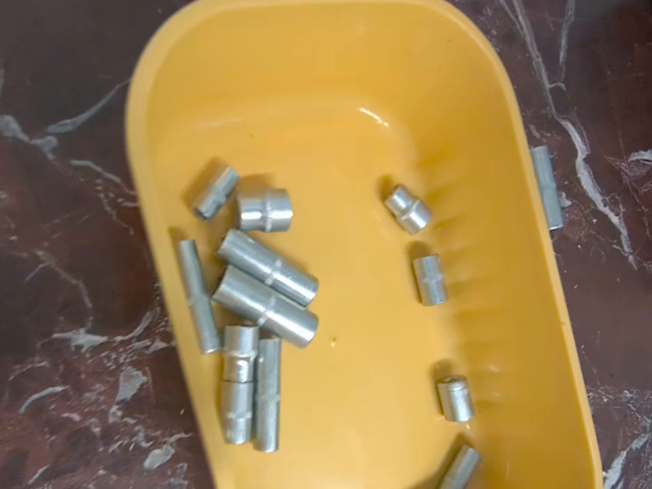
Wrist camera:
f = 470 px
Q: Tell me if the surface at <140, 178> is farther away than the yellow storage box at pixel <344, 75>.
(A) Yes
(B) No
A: (B) No
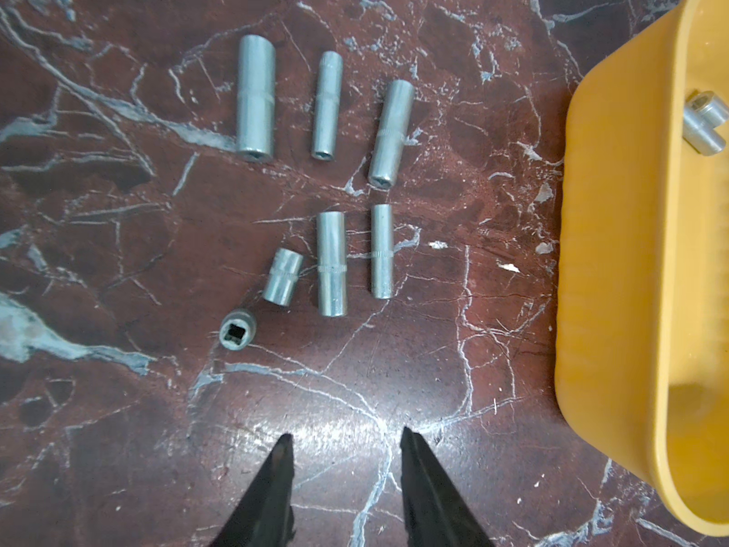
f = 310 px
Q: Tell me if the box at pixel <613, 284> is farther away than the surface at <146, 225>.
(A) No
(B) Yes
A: (B) Yes
